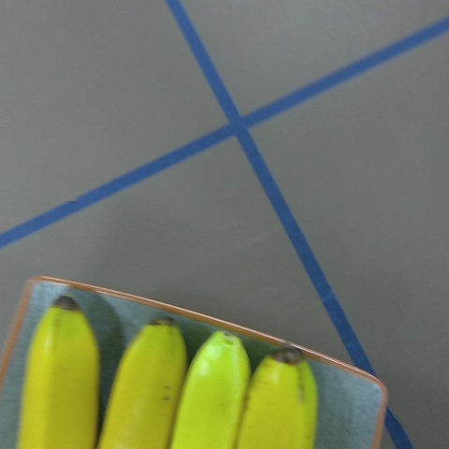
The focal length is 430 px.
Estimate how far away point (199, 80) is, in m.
0.333
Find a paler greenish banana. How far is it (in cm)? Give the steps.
Position in the image: (210, 404)
Opposite edges: (184, 386), (243, 400)
Apparent size = sqrt((243 - 184)^2 + (400 - 386)^2) = 61 px
Physical size: about 3.2 cm
Distance = focal length * physical size / apparent size = 430 * 3.2 / 61 = 22.6 cm
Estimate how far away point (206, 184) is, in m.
0.320
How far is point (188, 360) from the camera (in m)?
0.243
